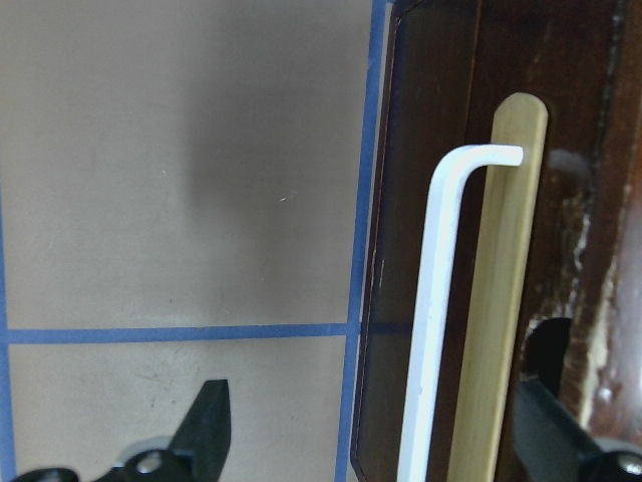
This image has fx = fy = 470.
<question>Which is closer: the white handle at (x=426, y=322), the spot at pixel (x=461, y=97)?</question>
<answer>Looks like the white handle at (x=426, y=322).</answer>
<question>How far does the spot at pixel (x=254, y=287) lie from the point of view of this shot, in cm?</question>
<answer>Looks like 34.2 cm.</answer>
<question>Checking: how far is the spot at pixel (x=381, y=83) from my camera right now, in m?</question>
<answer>It's 0.331 m away.</answer>
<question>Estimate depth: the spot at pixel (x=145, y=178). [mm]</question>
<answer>Looks like 309 mm.</answer>
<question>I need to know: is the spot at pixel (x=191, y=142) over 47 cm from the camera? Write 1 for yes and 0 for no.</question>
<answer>0</answer>
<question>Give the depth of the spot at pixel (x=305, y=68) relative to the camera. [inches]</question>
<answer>I'd estimate 12.5 in.</answer>
